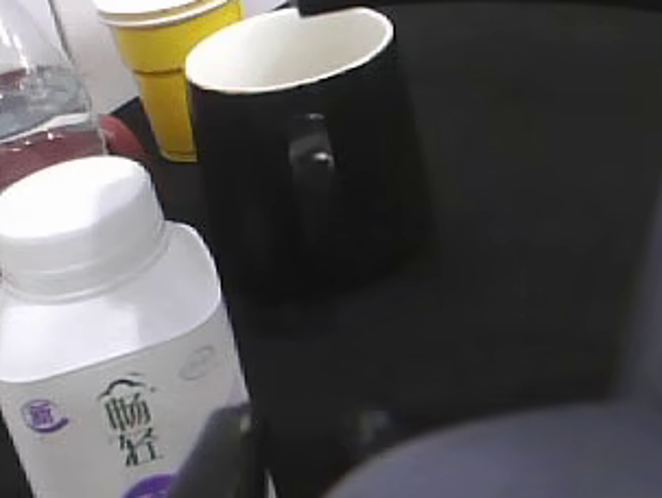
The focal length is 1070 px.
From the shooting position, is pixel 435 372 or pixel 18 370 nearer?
pixel 18 370

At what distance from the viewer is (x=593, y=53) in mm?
533

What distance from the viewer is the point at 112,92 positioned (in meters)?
0.590

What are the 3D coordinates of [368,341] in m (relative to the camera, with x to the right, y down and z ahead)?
(0.012, 0.031, 0.366)

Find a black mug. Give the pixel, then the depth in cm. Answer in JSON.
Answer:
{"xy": [309, 147], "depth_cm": 35.4}

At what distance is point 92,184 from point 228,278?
0.168 meters

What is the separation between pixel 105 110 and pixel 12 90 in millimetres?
281

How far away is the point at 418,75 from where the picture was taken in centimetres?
55.1

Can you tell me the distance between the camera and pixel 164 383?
0.772 ft

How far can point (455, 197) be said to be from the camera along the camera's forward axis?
438mm

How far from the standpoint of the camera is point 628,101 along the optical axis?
0.484 meters

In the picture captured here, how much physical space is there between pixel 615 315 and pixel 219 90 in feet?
0.498

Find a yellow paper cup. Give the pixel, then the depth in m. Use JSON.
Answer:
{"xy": [173, 25], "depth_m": 0.466}

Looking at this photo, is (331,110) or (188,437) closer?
(188,437)

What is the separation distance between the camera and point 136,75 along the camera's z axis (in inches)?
19.40

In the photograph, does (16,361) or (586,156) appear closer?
(16,361)

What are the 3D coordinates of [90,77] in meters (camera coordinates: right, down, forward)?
(-0.131, -0.093, 0.576)

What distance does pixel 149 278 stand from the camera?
0.781ft

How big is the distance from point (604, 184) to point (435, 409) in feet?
0.464
